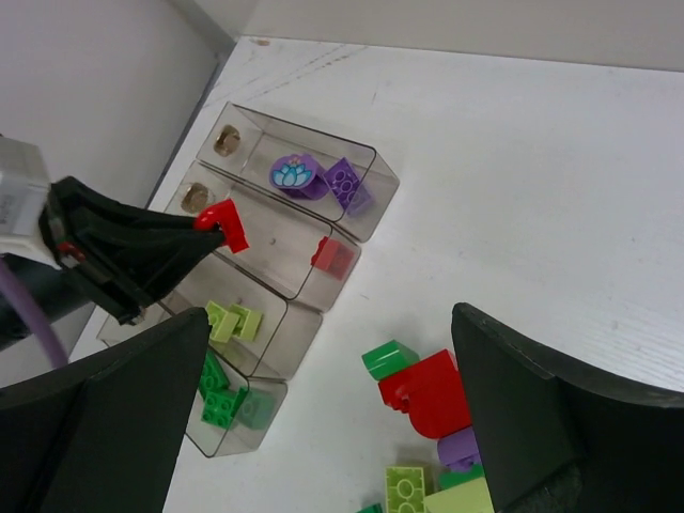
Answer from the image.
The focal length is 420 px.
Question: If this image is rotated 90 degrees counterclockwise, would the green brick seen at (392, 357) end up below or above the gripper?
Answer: above

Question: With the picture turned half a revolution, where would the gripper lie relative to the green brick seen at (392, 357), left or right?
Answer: right

